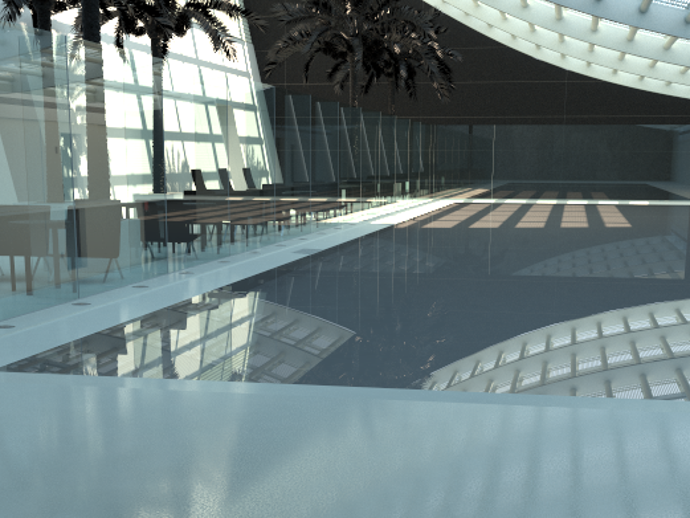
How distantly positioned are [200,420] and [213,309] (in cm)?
540

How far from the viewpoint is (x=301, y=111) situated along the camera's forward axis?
73.9ft

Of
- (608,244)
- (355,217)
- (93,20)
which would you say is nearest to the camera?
(93,20)

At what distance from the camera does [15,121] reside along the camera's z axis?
36.1ft

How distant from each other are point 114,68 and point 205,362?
5656 millimetres

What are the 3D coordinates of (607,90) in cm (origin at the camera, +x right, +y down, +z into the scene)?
(955, -599, 4392)

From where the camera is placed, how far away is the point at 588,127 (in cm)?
4286

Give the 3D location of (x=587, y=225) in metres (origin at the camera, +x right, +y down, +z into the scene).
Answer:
(5.65, -0.73, 27.56)

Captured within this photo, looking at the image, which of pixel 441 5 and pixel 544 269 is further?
pixel 441 5

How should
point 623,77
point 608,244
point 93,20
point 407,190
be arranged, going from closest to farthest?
1. point 93,20
2. point 608,244
3. point 407,190
4. point 623,77

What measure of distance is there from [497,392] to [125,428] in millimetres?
2593

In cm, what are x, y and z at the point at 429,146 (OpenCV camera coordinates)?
(302, -391, 4259)

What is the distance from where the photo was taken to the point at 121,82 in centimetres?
1359

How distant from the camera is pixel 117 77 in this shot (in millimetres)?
13473

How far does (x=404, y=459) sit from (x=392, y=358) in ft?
10.8

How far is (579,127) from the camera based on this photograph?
42.9 m

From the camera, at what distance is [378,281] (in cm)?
1477

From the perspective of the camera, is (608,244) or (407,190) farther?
(407,190)

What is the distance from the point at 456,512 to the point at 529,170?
129 feet

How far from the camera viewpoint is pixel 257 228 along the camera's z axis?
63.9 feet

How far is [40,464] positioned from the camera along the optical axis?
5.57 m

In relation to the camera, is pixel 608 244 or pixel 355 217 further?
pixel 355 217

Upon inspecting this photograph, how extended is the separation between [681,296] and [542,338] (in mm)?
3907
